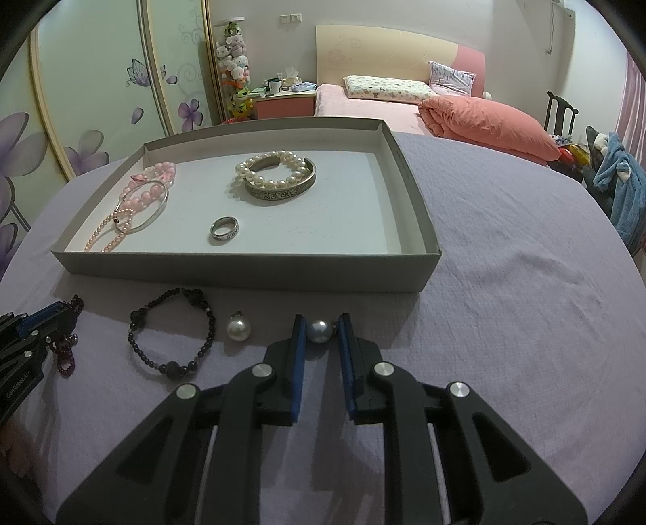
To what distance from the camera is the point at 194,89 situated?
1311 millimetres

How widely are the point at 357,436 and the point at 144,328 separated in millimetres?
140

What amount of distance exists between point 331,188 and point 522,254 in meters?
0.18

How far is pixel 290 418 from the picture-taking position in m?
0.06

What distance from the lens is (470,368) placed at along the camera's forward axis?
0.357ft

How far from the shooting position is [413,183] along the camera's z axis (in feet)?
0.52

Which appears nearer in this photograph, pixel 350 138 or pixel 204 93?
pixel 350 138

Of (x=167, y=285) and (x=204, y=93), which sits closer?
(x=167, y=285)

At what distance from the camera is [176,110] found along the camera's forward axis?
3.877 ft

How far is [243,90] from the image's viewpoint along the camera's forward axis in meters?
1.56

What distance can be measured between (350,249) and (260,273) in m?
0.06

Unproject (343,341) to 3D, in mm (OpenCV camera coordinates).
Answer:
(9, 33, 101)

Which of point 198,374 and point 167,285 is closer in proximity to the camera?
point 198,374

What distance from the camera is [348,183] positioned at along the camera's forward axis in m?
0.21

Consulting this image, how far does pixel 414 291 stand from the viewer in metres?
0.14

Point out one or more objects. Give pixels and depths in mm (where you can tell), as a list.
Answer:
- black bead bracelet [174,335]
- grey pearl earring [320,332]: 120 mm
- engraved cuff [278,194]: 195 mm
- ring [225,230]
- pink quilt [485,121]: 782 mm
- white pearl earring [238,328]: 120 mm

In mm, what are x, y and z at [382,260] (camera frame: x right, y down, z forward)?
(28, -1, 115)

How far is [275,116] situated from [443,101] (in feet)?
4.05
